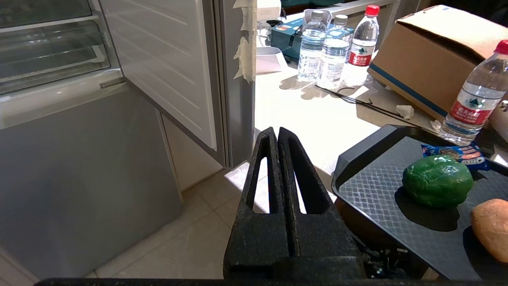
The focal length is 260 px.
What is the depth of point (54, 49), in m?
0.680
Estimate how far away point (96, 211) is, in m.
0.994
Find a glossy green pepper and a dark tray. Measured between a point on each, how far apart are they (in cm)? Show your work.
Glossy green pepper: at (437, 180), depth: about 40.8 cm
Dark tray: at (368, 191), depth: about 44.7 cm
Offset in the image plane: about 9.6 cm
Depth offset = 44.7 - 40.8 = 3.9 cm
Straight-line distance = sqrt(offset in the image plane^2 + depth offset^2) = sqrt(9.6^2 + 3.9^2) = 10.4 cm
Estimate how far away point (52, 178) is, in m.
0.832
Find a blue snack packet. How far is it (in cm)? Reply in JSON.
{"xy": [452, 152], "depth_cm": 47.9}
